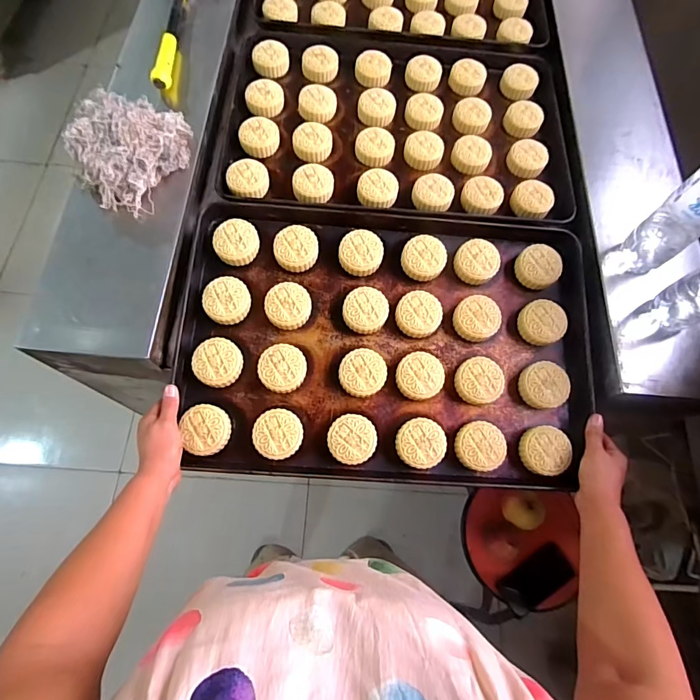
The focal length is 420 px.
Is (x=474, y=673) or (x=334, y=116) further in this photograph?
(x=334, y=116)

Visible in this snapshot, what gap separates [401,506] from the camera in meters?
1.370

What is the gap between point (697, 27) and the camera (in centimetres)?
146.2

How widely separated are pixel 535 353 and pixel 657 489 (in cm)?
58.7

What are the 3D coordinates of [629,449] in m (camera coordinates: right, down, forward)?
(0.651, 0.231, 0.984)

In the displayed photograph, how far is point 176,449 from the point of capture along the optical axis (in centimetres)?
52.5

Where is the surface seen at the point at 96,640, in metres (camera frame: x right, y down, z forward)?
(-0.202, 0.231, 0.337)

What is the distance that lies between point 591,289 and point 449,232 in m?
0.234

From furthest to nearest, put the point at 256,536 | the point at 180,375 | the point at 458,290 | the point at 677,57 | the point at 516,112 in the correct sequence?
the point at 677,57, the point at 256,536, the point at 516,112, the point at 458,290, the point at 180,375

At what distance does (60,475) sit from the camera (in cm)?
139.8

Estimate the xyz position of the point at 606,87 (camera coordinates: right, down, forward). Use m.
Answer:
(0.487, -0.499, 0.803)

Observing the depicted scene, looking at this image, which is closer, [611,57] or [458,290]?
[458,290]

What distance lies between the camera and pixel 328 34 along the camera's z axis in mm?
834

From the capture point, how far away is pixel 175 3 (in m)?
0.803

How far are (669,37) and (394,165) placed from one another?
160.7 cm

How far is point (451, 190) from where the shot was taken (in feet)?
2.314

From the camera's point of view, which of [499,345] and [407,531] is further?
[407,531]

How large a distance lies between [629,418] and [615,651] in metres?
0.727

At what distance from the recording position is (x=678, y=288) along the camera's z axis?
1.908 feet

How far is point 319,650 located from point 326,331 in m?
0.424

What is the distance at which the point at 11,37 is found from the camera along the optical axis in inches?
75.44

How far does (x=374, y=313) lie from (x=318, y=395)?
5.69 inches

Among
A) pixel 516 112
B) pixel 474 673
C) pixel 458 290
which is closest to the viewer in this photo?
pixel 474 673
